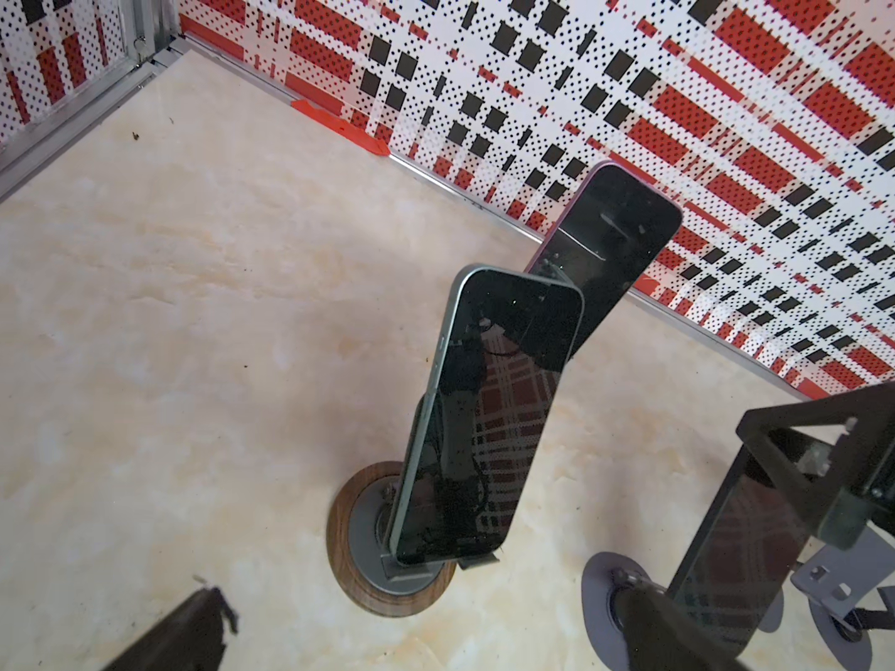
Q: From the grey stand at 363,547, is the phone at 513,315 down or up in the frame?
A: up
Q: Is the grey stand at 363,547 to the right of the phone or to the left of it, in the image?
A: left
Q: Picture the gripper moving 3in forward the way it points: would its fingertips end up short of the grey stand at 363,547? Yes or no?
A: yes
